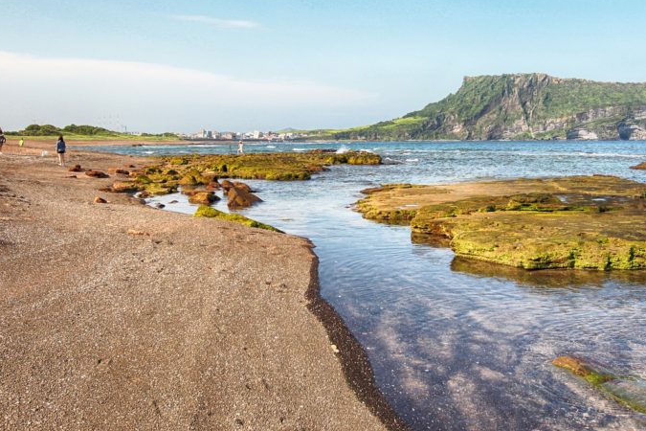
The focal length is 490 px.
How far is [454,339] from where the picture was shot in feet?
30.5

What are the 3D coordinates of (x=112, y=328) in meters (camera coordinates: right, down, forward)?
(-3.24, 1.71, 7.88)

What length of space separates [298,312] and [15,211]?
10734mm

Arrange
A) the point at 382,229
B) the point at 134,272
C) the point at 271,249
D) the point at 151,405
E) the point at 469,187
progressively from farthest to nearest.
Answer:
the point at 469,187, the point at 382,229, the point at 271,249, the point at 134,272, the point at 151,405

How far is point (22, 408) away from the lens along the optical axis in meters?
5.61

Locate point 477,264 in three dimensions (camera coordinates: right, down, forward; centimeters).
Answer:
(460, 141, 1491)

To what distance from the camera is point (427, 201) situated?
2583 cm

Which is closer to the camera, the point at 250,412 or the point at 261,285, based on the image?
the point at 250,412

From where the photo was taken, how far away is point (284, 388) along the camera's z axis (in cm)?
683

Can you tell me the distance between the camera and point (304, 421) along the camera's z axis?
6104mm

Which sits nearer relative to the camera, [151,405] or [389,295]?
[151,405]

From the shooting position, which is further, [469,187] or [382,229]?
[469,187]

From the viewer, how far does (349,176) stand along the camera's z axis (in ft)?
163

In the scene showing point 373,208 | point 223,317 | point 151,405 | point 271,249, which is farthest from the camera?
point 373,208

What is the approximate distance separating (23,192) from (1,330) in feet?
49.7

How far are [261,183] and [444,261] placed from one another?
29.0m

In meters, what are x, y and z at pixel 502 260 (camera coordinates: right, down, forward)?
(5.37, 1.30, 14.91)

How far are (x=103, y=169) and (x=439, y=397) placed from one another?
44358 mm

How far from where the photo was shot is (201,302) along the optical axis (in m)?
9.57

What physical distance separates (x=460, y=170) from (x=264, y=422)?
54846mm

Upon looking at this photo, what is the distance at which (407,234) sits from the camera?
776 inches

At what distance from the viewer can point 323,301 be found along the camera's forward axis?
36.2 feet

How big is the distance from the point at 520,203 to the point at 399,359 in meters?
16.8
